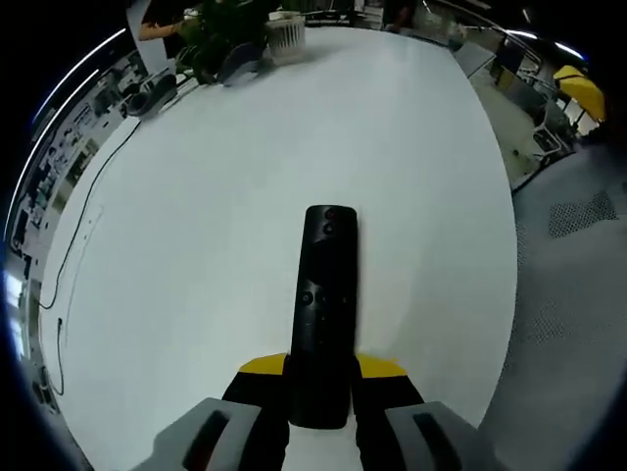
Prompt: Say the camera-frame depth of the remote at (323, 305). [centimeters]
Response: Depth: 11.3 cm.

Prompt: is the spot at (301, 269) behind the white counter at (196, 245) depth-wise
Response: no

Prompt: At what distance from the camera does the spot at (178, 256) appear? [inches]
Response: 6.0 in from the camera.

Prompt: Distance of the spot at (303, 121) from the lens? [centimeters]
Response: About 20.9 cm.

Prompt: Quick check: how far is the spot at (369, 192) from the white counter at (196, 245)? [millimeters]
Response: That's roughly 156 mm.

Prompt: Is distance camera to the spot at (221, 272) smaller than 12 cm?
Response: no

